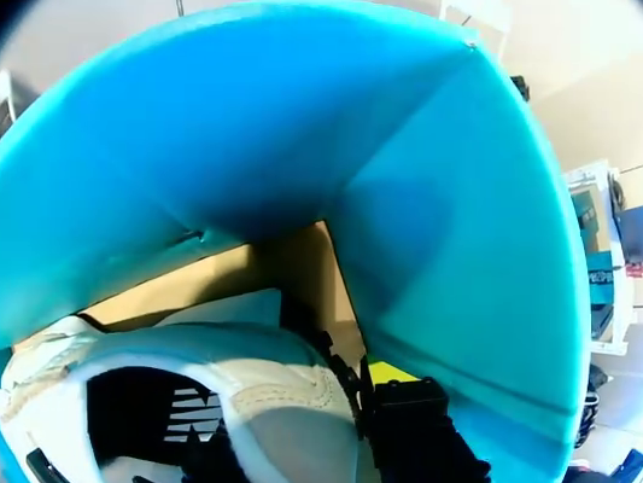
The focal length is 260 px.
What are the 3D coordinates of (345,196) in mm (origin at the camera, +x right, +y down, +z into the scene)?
(10, -20, 110)

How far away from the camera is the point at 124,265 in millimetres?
88

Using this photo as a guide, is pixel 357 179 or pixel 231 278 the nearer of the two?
pixel 357 179

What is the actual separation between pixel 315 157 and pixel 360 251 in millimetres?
59

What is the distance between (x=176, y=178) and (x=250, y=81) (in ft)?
0.100

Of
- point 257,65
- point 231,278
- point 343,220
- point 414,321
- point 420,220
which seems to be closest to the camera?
point 257,65

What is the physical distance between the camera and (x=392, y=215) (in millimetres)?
80

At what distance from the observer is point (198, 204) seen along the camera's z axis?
0.228 ft

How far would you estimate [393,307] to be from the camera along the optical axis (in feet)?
0.329

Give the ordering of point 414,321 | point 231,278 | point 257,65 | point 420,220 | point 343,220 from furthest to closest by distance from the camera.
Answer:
1. point 231,278
2. point 343,220
3. point 414,321
4. point 420,220
5. point 257,65

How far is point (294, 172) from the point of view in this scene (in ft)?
0.242

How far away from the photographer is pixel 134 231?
0.214ft

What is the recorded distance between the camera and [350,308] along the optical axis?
0.153 m

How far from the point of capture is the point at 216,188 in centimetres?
6.5

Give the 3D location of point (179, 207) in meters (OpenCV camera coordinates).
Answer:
(-0.041, -0.011, 0.065)

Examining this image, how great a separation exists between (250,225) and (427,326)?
83 mm

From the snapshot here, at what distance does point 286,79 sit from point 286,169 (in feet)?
0.117

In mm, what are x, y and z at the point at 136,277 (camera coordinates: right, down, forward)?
(-101, 17, 111)

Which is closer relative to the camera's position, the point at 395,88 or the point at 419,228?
the point at 395,88

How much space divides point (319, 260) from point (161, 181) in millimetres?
114

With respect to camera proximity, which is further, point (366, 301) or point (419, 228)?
point (366, 301)

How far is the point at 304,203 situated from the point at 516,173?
83 millimetres

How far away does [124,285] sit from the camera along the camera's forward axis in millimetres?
114
